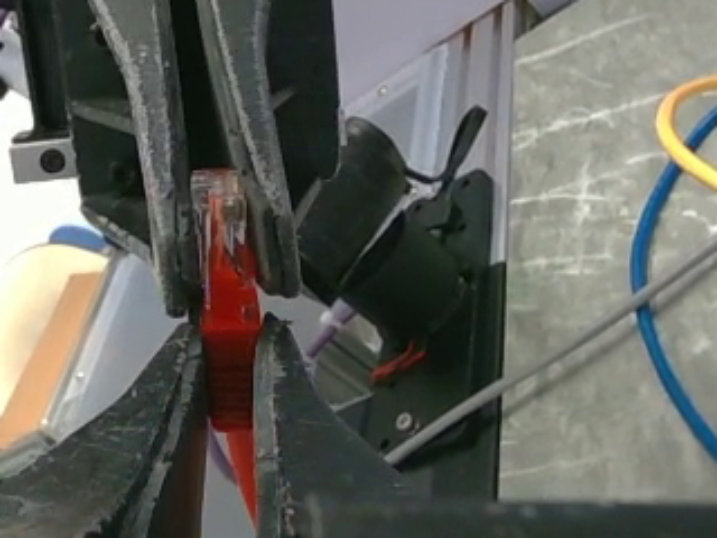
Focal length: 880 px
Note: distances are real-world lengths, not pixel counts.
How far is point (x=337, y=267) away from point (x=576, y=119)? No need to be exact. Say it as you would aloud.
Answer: twenty centimetres
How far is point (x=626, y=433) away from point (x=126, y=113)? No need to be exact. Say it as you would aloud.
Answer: twenty-nine centimetres
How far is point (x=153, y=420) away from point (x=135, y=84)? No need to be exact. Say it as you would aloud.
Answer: six centimetres
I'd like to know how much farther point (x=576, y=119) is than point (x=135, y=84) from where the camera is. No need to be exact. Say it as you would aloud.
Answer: forty-one centimetres
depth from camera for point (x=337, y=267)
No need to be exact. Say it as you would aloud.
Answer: forty-five centimetres
